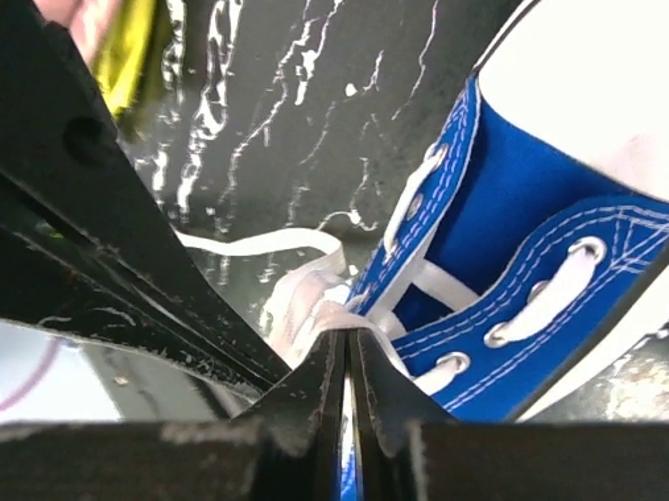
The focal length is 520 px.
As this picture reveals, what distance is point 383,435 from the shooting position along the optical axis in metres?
0.07

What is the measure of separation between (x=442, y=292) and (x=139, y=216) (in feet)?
0.32

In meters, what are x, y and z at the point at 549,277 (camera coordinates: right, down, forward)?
(0.058, 0.007, 0.137)

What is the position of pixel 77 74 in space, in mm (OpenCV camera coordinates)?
(-41, -28, 84)

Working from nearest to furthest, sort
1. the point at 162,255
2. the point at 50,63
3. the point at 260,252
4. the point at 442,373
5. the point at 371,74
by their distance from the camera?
the point at 50,63
the point at 162,255
the point at 442,373
the point at 371,74
the point at 260,252

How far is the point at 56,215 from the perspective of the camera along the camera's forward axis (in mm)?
88

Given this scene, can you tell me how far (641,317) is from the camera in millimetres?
143

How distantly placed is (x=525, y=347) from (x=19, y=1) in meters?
0.14

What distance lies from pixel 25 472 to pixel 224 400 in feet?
1.13

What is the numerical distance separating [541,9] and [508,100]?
25 mm

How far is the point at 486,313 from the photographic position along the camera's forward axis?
0.14 metres

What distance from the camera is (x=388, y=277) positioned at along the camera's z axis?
0.16m

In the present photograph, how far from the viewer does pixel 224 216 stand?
1.042 ft

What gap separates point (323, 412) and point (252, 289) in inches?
9.10

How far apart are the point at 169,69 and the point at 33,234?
281 millimetres

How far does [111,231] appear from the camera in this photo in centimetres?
9.5

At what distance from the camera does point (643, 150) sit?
12.4cm

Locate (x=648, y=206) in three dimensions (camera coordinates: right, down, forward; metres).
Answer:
(0.079, -0.011, 0.126)

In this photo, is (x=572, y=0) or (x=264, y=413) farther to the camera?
(x=572, y=0)

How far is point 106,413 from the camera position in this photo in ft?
1.61

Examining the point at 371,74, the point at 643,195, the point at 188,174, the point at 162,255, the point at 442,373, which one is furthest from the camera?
the point at 188,174

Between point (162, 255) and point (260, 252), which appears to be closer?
point (162, 255)

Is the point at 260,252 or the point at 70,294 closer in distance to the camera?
the point at 70,294
